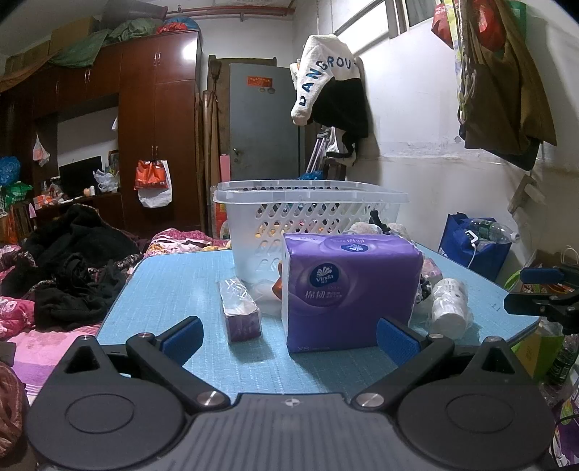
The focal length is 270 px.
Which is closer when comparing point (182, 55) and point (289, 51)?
point (182, 55)

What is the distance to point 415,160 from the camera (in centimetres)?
107.4

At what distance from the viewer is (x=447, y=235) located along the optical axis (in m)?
0.800

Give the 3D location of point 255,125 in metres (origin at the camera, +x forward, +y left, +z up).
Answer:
(2.516, 0.352, 1.350)

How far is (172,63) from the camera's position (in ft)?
5.990

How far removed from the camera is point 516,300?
16.1cm

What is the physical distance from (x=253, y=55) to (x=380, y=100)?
6.715 feet

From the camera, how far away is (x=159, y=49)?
1.731 meters

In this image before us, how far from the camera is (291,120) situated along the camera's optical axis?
260.5cm

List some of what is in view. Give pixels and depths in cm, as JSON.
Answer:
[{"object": "blue table", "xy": [174, 290], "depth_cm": 34.4}, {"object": "small purple tissue pack", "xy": [239, 308], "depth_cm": 24.0}, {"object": "big purple tissue pack", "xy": [347, 286], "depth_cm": 20.8}, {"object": "white plastic basket", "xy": [308, 212], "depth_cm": 33.8}]

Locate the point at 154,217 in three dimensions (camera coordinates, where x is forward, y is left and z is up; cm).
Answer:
(228.3, 126.4, 37.5)

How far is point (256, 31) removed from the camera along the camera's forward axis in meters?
2.292

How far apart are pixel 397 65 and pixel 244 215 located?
1.299 m

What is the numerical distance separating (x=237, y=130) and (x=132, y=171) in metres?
1.115

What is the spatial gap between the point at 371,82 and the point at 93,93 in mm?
2448

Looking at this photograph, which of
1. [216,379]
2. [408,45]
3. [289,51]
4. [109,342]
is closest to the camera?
[216,379]

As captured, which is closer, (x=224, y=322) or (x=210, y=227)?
(x=224, y=322)

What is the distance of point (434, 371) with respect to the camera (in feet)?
0.236
